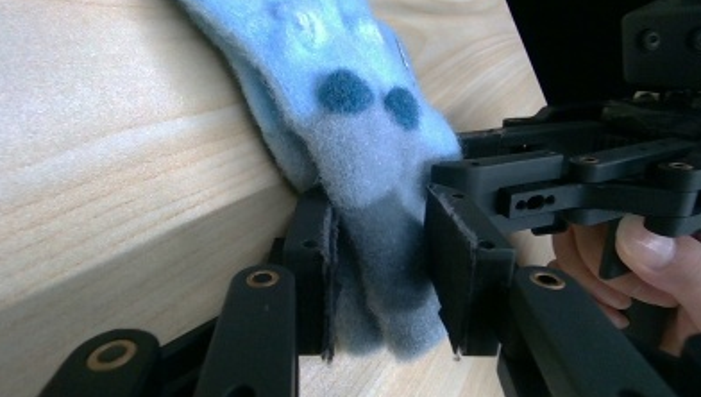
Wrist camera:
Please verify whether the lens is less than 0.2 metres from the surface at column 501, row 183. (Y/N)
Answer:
Y
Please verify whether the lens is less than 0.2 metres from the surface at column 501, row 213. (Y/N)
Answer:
Y
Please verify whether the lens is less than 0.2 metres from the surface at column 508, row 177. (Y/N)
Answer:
Y
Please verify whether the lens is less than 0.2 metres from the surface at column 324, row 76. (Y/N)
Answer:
Y
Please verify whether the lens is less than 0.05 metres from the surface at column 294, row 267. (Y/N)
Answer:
N
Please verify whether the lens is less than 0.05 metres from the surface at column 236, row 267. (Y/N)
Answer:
N
